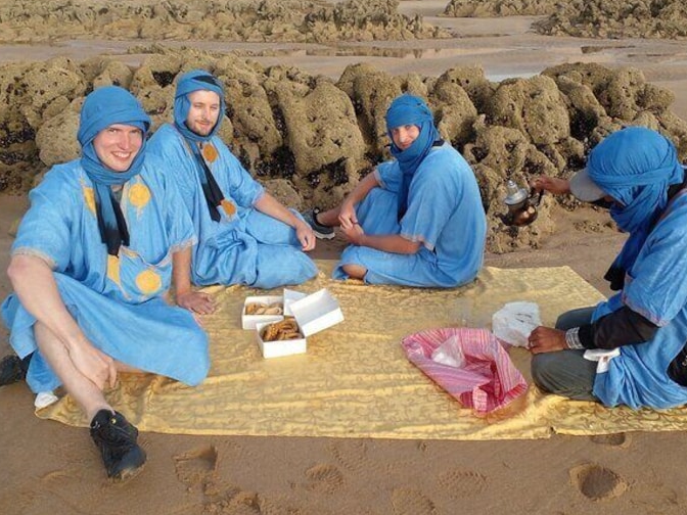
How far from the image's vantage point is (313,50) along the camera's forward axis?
16174 mm

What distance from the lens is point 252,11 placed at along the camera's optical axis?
67.2 ft

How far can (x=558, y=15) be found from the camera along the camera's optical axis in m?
20.8

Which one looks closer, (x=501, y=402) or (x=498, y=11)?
(x=501, y=402)

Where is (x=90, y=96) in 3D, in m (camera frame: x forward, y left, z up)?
(3.23, 1.23, 0.78)

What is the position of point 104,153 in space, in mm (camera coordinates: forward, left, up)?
(3249, 1169, 509)

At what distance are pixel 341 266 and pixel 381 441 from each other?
5.78ft

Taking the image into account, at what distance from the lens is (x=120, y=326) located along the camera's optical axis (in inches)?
126

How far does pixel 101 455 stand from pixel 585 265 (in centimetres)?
375

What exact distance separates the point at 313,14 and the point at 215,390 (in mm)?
17631

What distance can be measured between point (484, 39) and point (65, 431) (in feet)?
57.2

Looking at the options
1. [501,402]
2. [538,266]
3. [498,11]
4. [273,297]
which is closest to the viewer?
[501,402]

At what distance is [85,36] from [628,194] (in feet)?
61.5

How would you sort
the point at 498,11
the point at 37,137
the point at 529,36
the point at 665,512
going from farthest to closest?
the point at 498,11 > the point at 529,36 > the point at 37,137 > the point at 665,512

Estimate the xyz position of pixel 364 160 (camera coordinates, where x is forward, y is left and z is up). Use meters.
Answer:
(6.49, -0.21, 0.96)

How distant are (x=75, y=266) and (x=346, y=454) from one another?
162 cm

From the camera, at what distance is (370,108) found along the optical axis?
21.8 ft

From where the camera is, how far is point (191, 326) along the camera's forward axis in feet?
11.4

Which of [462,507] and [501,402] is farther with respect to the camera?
[501,402]

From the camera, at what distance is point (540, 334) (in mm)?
3269

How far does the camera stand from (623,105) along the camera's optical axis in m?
7.04

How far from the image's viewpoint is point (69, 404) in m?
3.29
